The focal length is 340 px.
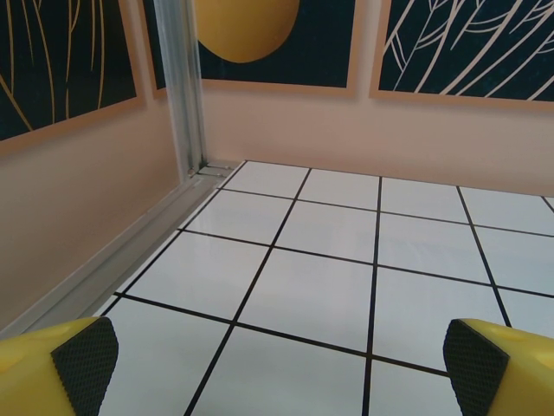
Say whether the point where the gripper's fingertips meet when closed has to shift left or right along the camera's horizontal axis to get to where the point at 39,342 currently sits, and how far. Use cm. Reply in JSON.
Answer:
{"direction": "left", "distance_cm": 5.4}

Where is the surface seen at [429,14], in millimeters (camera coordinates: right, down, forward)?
(178, -226, 391)

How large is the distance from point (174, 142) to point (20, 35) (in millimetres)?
242

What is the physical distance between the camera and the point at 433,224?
0.38 metres

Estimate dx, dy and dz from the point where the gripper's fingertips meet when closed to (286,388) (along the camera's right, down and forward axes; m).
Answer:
(0.006, 0.077, 0.119)

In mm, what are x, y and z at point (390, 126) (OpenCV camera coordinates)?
(156, -112, 462)

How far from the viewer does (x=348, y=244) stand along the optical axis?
343mm

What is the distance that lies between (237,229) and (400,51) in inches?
11.59

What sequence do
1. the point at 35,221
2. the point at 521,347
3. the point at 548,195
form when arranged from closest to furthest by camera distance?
the point at 521,347 < the point at 35,221 < the point at 548,195

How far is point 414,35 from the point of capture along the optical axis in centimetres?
40.6

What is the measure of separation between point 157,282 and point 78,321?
0.22 m

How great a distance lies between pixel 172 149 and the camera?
51.4 centimetres

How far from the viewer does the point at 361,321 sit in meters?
0.26

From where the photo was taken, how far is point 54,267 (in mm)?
334

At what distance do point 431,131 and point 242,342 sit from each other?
36.7 centimetres

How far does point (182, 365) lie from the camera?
226mm

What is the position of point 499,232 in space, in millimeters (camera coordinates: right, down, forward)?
(239, 24, 362)

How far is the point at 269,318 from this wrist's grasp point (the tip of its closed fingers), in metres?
0.17

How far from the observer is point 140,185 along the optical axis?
45.1cm

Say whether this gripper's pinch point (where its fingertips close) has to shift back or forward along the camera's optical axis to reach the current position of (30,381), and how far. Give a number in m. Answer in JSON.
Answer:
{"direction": "back", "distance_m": 0.029}

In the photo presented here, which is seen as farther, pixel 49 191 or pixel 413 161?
pixel 413 161

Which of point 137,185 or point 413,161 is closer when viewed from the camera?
point 137,185

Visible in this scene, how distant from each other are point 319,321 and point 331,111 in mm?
313

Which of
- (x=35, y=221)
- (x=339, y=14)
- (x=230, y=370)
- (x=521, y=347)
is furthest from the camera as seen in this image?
(x=339, y=14)

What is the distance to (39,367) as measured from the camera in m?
0.07

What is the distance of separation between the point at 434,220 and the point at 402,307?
0.495 ft

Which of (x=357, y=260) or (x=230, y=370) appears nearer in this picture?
(x=230, y=370)
